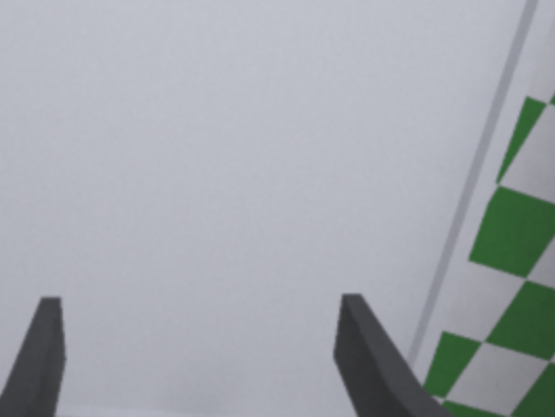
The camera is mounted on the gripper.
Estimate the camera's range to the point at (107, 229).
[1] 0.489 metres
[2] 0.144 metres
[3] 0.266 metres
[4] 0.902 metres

3

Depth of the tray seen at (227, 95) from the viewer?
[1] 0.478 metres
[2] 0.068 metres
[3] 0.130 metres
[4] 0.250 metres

4

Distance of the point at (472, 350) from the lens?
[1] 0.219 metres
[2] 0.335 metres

2

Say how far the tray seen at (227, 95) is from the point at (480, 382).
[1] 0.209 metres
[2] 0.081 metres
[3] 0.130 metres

1

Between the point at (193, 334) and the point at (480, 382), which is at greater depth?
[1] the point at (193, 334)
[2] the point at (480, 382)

2

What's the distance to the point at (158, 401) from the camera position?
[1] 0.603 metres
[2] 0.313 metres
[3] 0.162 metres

2

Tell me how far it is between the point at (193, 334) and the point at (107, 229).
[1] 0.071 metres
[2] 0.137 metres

1

